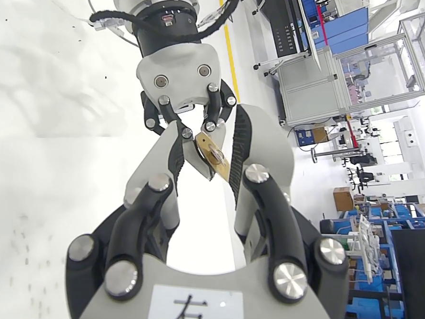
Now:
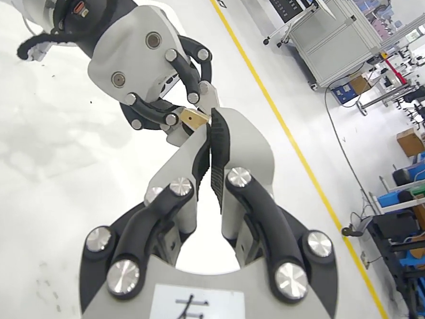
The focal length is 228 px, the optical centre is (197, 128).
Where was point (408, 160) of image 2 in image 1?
[336, 213]
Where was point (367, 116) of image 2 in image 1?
[316, 163]
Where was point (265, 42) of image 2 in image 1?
[255, 67]
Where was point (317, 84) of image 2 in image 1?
[285, 121]
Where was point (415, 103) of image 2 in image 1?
[358, 166]
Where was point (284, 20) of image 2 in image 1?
[278, 55]
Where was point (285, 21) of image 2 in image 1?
[279, 56]
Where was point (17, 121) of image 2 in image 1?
[35, 72]
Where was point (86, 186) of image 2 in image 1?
[81, 155]
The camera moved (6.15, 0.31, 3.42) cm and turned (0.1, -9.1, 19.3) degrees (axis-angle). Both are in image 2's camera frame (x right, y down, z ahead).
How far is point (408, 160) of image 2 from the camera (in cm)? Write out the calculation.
Same point in image 1: (336, 213)
Lens distortion: too large to triangulate
Depth by eye ≈ 442.0 cm
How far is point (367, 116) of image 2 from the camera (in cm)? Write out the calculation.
Same point in image 1: (316, 163)
Lens distortion: too large to triangulate
Depth by eye ≈ 413.5 cm
